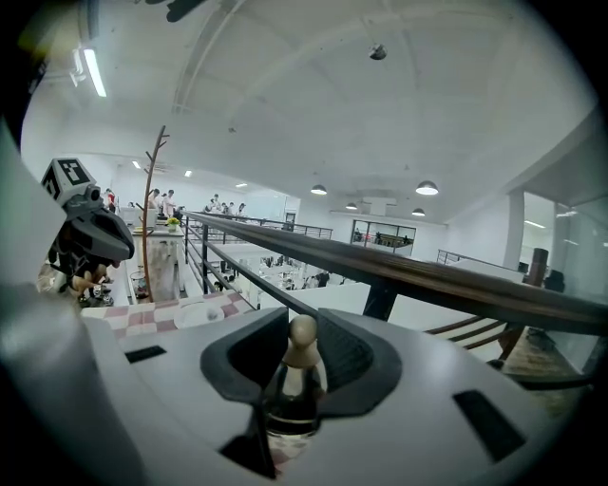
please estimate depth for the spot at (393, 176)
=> Maybe 3.97 m.
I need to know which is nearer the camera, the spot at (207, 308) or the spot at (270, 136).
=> The spot at (207, 308), by the look of it.
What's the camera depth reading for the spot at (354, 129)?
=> It's roughly 2.66 m from the lens.
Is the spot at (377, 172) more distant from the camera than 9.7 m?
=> Nope.
